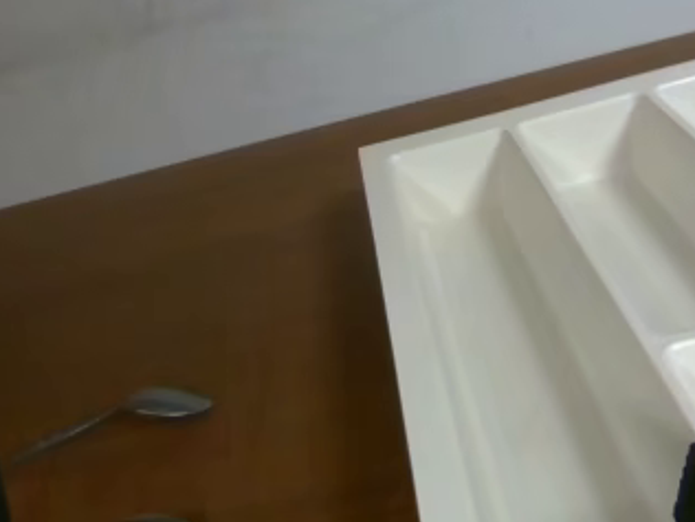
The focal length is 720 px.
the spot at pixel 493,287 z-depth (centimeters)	39.0
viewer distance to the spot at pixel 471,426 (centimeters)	31.9
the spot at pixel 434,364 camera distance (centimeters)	27.6
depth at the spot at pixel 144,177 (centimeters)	61.4
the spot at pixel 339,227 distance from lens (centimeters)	46.5
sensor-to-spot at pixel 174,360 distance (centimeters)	39.8
